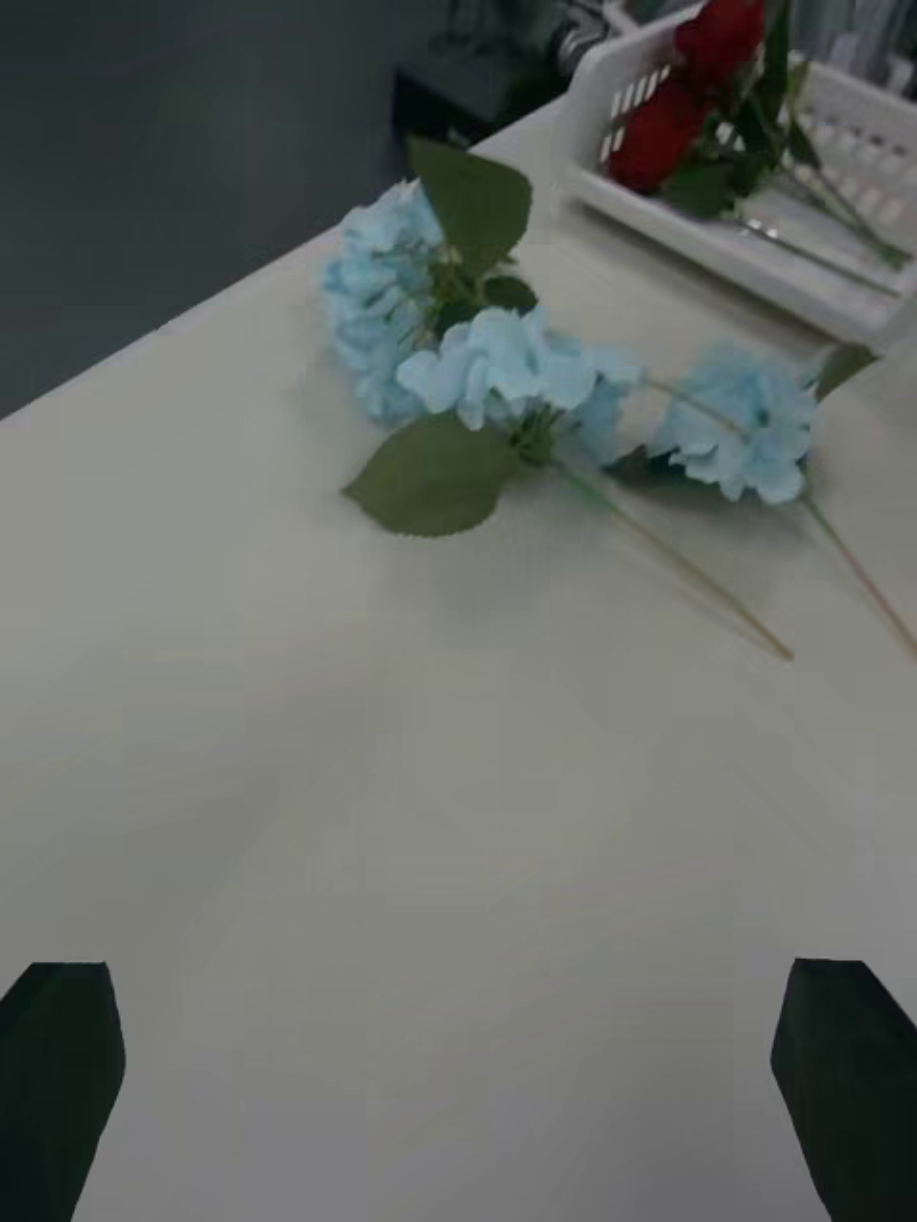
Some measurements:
camera to the stem at column 778, row 646 distance pls
Answer:
approximately 46.3 centimeters
camera to the serrated leaf at column 430, row 478 distance pls
Answer:
approximately 45.5 centimeters
camera to the blue flower at column 765, row 430 distance pls
Answer:
approximately 46.2 centimeters
